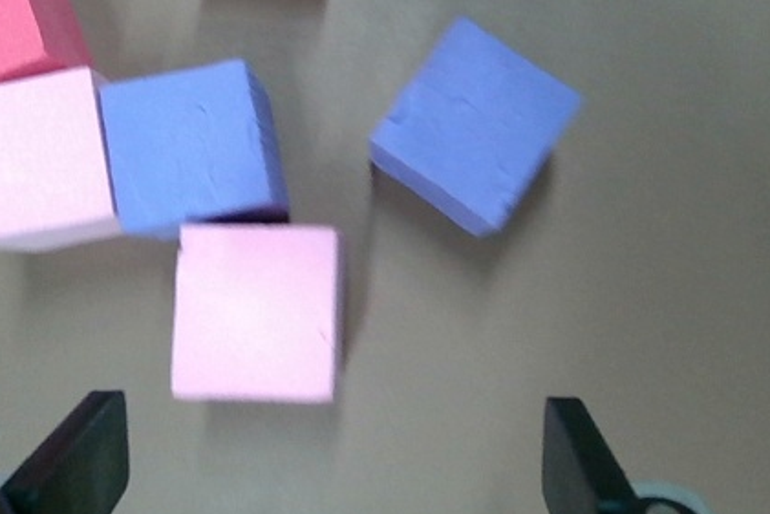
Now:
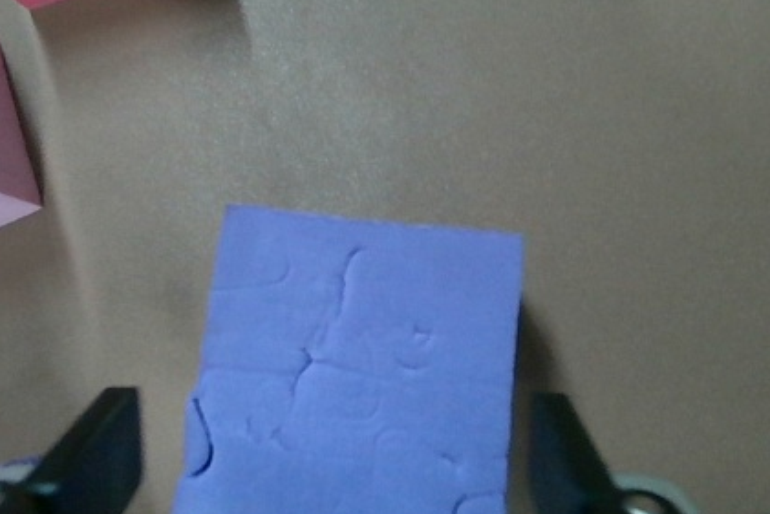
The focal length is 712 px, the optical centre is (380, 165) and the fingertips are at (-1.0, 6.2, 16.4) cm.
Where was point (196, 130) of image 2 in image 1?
out of view
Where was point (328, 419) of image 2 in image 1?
[461, 128]
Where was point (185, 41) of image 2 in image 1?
out of view
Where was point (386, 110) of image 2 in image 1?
[534, 15]
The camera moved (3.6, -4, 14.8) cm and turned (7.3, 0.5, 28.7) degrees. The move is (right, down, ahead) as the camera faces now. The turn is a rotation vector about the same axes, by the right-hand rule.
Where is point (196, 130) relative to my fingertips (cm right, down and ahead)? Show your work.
In image 1: out of view, so can't triangulate
Estimated depth ≈ 20.8 cm
Right of the camera = (x − centre x) × depth ÷ focal length = (196 − 380) × 20.8 ÷ 712 = -5.4 cm
Down from the camera = (y − centre y) × depth ÷ focal length = (130 − 165) × 20.8 ÷ 712 = -1.0 cm
Offset = (right, down, depth) − fingertips = (-5.4, -1.0, 20.8) − (-1.0, 6.2, 16.4) = (-4.4, -7.2, 4.4) cm
Would closing now pinch that exact spot? no
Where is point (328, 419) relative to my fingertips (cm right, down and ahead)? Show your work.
In image 1: (461, 128)
Lens distortion: small
Without the rotation = (461, 128) rotated by (-7.3, -0.5, -28.7) degrees = (449, 182)
Parallax in y = 182 − 419 = -237 px
Pixels from centre = 182 − 165 = 17 px
Depth = (focal length × move down − pixels from centre × move ahead) ÷ parallax = (712 × (-4) − 17 × 14.8) ÷ (-237) = (-2848 − 251.6) ÷ (-237) = -3099.6 ÷ (-237) = 13.1 cm
Right of the camera = (x − centre x) × depth ÷ focal length = (328 − 380) × 13.1 ÷ 712 = -1.0 cm
Down from the camera = (y − centre y) × depth ÷ focal length = (419 − 165) × 13.1 ÷ 712 = 4.7 cm
Offset = (right, down, depth) − fingertips = (-1.0, 4.7, 13.1) − (-1.0, 6.2, 16.4) = (0.0, -1.5, -3.3) cm
Would closing now pinch that exact spot? no
